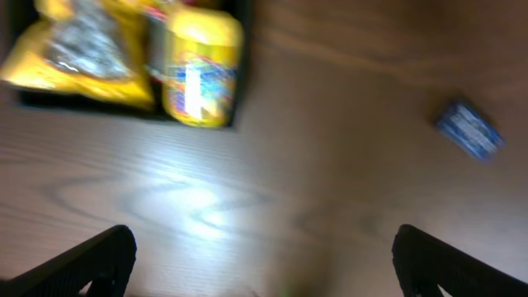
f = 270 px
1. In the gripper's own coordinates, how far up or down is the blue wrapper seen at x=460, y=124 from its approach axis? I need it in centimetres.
down: 3.5
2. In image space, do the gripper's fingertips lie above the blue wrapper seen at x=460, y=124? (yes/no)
No
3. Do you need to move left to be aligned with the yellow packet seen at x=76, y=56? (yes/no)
Yes
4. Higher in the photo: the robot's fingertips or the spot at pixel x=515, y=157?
The spot at pixel x=515, y=157
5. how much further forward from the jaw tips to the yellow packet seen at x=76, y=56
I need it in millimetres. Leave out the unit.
167
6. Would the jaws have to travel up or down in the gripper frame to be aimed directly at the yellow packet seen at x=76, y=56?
up
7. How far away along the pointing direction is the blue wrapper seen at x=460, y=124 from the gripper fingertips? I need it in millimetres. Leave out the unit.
230
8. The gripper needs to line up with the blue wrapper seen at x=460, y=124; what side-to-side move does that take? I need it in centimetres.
right: 23.6
